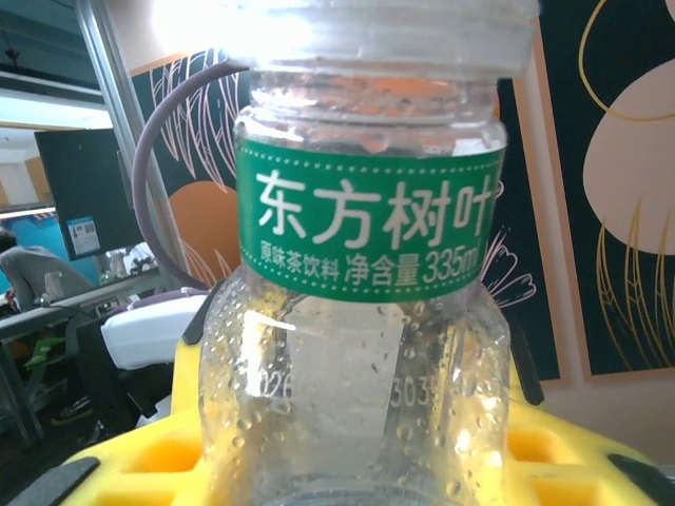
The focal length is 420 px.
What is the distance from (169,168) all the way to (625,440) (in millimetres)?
826

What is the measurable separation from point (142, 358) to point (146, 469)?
36.2 cm

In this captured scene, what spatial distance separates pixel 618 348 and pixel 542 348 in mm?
102

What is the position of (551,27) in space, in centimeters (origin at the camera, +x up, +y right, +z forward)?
(29.4, 27.4, 52.7)

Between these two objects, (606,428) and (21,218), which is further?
(21,218)

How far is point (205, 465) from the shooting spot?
62 mm

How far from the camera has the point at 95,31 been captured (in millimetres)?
649

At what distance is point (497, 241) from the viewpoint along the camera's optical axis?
604 mm

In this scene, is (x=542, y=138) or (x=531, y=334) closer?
(x=542, y=138)

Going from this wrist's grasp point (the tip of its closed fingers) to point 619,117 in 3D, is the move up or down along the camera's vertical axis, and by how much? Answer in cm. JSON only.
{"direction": "up", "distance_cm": 21.6}

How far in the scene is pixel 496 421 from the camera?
69 millimetres

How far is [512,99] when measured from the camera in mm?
557

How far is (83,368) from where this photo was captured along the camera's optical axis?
415mm

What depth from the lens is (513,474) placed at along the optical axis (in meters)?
0.06

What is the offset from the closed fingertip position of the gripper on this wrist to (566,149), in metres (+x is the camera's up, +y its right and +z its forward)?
(0.180, 0.307, 0.464)

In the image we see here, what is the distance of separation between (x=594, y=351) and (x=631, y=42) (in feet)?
1.37

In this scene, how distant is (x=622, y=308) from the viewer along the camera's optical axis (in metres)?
0.59

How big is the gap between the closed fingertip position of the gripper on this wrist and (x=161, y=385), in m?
0.43

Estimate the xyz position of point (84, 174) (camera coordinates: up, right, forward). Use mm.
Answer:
(346, -1051, 1720)

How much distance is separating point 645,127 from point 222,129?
598 mm

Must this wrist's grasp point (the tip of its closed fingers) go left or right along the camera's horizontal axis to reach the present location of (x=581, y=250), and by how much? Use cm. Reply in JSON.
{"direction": "right", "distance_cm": 34.2}

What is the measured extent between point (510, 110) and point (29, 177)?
146.98 inches

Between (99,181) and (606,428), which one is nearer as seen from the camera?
(606,428)

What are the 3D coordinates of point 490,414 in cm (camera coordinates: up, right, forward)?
(-2.6, 2.6, 6.9)

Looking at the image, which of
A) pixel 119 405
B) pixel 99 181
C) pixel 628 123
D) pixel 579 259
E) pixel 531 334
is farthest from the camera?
pixel 99 181

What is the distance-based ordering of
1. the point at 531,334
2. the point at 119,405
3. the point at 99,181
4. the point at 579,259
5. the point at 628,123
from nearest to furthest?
1. the point at 119,405
2. the point at 628,123
3. the point at 579,259
4. the point at 531,334
5. the point at 99,181

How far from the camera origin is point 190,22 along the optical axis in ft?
2.08
